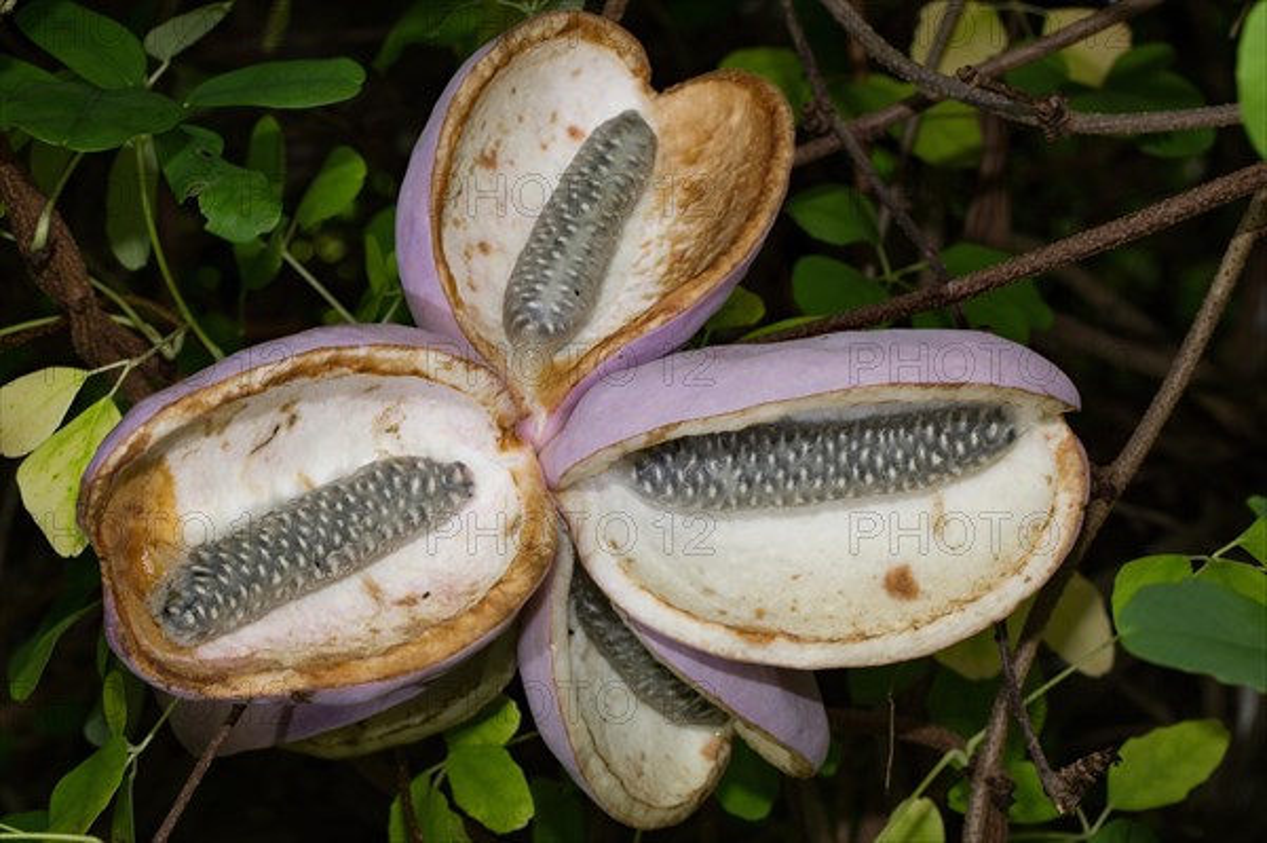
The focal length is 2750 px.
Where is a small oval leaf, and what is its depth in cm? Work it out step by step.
Pixel: (281, 85)
Edge pixels: (186, 98), (364, 77)
Apparent span = sqrt((364 - 186)^2 + (98 - 77)^2) = 179 px
Real span ≈ 3.0 cm
Depth = focal length * real span / apparent span = 2750 * 3.0 / 179 = 46.1 cm
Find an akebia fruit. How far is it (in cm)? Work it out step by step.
Pixel: (824, 491)
Edge pixels: (562, 508), (1086, 478)
Apparent span = sqrt((1086 - 562)^2 + (508 - 478)^2) = 525 px
Real span ≈ 8.5 cm
Depth = focal length * real span / apparent span = 2750 * 8.5 / 525 = 44.5 cm
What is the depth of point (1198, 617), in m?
0.38
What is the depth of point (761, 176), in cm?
45.6
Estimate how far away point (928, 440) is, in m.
0.45
